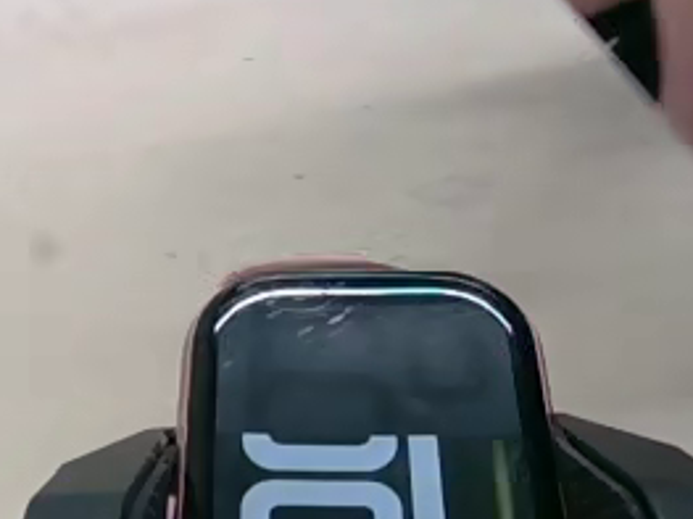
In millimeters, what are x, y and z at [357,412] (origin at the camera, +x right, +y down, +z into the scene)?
(1, 14, 95)

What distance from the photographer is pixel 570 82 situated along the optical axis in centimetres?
44.0

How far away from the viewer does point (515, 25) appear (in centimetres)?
56.1

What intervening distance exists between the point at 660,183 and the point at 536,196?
4.1cm

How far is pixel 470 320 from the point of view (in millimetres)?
103

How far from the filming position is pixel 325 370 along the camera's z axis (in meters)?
0.098

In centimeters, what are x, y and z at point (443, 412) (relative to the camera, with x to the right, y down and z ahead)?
(0.9, 1.4, 9.5)

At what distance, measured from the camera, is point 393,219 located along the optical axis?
356 mm

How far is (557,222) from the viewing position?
0.340 metres

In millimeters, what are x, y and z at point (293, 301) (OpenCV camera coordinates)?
(-5, 4, 105)

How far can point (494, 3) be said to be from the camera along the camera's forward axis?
2.012ft

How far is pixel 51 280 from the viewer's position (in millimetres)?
355

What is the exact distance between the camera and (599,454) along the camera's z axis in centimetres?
8.9
